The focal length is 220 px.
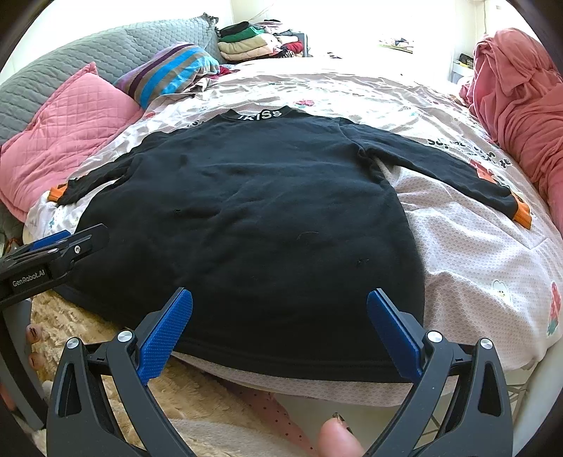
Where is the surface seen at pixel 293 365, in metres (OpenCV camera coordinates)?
(0.011, 0.100, 0.140)

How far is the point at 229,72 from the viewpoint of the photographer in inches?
39.82

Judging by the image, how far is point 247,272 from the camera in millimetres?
173

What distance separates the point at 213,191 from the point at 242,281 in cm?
12.1

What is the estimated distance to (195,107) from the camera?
1.829ft

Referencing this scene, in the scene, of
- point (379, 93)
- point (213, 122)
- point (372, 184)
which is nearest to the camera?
point (372, 184)

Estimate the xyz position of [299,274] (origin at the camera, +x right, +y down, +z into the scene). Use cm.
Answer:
(1.6, 3.4, 16.7)

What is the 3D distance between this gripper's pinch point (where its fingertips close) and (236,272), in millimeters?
58

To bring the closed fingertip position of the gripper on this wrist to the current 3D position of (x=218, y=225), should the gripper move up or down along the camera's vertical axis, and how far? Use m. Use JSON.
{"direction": "up", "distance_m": 0.042}

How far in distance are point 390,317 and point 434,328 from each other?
96mm

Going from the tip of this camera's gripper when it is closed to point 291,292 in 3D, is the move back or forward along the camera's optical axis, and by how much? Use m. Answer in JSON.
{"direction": "forward", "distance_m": 0.031}

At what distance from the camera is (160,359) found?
6.8 cm

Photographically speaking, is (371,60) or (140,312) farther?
(371,60)

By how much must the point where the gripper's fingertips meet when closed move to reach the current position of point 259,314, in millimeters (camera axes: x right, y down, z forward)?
(-16, 27, 27)

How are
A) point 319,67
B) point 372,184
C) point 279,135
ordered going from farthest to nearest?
point 319,67 → point 279,135 → point 372,184

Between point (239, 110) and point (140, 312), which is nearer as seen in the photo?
point (140, 312)

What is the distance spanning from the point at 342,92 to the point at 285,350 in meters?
0.659

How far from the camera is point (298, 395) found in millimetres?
146

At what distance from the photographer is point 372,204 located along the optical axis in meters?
0.204

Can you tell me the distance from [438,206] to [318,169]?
15.8cm

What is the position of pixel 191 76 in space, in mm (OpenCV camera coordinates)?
(-401, -702, 732)

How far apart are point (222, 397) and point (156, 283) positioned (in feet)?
0.475

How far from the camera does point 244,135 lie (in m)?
0.362

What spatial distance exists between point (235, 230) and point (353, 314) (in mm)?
125

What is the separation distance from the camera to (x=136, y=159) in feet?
1.012

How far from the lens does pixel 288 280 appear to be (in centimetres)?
16.6

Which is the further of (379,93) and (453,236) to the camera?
(379,93)
